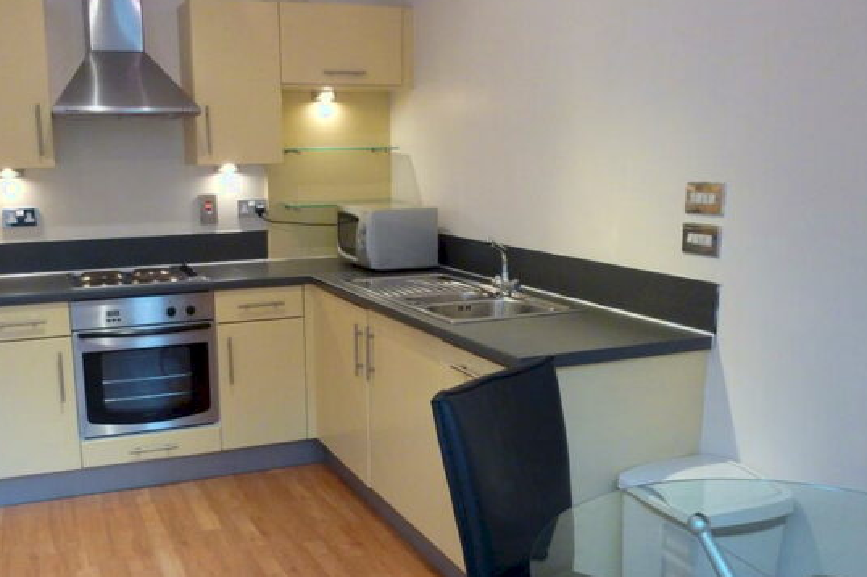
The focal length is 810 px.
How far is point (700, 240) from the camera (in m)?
2.370
